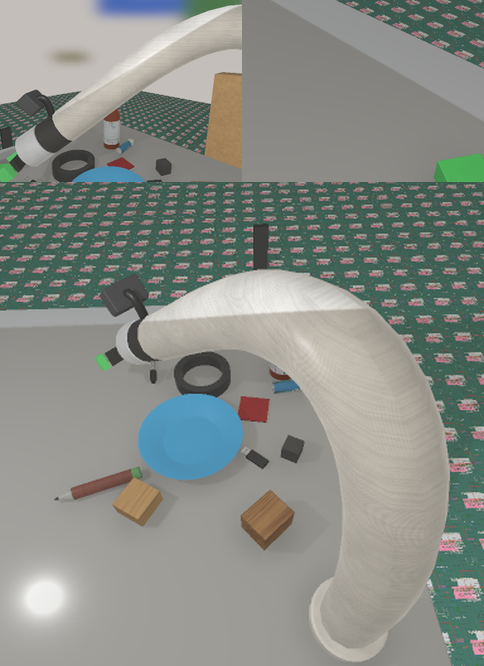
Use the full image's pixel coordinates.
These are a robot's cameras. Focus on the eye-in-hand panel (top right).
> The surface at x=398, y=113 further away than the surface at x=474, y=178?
yes
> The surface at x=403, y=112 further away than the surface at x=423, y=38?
no
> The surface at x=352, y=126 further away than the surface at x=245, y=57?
no
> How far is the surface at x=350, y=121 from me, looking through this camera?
0.250 m
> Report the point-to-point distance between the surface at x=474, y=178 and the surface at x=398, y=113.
0.085 m
